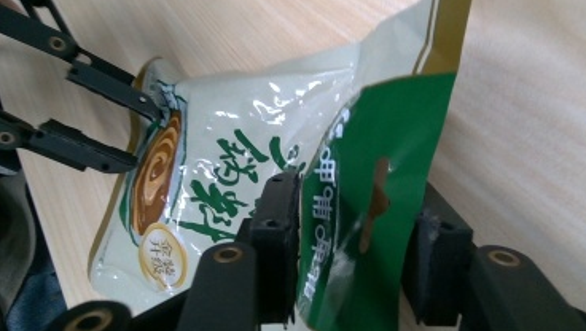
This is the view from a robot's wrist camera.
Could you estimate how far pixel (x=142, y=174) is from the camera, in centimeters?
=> 16.0 centimeters.
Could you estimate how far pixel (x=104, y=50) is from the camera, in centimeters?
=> 23.1 centimeters.
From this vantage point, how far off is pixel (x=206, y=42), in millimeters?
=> 189 millimeters.
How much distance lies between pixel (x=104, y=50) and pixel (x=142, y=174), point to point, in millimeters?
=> 119 millimeters.
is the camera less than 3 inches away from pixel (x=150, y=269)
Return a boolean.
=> False
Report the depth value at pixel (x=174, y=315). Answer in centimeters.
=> 6.5 centimeters.
